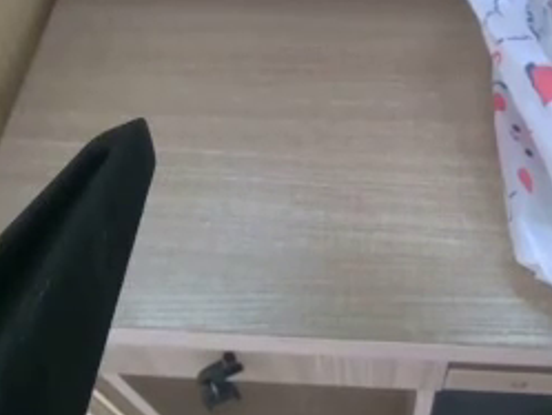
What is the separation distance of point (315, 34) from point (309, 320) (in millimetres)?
229

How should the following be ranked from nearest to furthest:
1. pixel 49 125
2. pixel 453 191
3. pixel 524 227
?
pixel 524 227, pixel 453 191, pixel 49 125

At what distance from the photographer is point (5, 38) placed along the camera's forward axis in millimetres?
560

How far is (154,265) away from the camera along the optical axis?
0.47 meters

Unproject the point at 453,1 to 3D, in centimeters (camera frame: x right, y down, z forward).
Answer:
(13.9, -16.1, 56.3)

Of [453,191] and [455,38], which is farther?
[455,38]

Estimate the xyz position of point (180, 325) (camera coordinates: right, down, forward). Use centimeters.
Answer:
(-5.4, 6.9, 44.6)

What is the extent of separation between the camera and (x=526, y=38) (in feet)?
1.34

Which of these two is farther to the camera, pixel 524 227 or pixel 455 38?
pixel 455 38

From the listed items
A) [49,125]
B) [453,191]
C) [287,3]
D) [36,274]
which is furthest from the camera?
[287,3]

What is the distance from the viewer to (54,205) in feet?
0.35

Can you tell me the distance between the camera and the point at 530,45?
406 millimetres

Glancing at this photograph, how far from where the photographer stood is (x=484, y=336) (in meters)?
0.42

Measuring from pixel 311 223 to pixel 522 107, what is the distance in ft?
0.49

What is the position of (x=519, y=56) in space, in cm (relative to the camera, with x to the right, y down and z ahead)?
(13.8, -8.5, 40.3)

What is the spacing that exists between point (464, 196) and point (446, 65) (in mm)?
113

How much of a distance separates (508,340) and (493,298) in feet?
0.09

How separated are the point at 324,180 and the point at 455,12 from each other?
18.4cm

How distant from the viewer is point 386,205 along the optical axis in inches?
18.60

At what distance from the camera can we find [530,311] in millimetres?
426

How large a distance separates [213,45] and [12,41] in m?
0.15

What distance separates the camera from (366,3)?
56.8cm

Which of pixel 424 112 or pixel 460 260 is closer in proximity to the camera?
pixel 460 260
